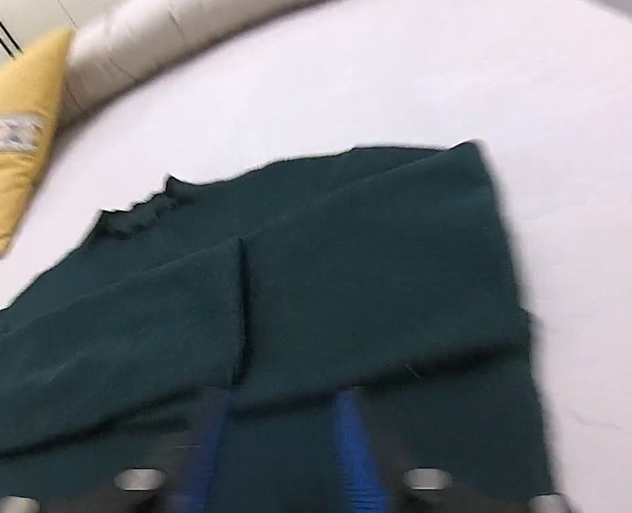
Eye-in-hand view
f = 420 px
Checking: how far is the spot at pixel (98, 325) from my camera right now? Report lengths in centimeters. 29.9
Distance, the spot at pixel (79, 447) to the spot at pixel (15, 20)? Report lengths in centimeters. 273.1
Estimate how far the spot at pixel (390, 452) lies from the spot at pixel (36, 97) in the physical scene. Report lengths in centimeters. 81.2
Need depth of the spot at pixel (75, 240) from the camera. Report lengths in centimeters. 43.3
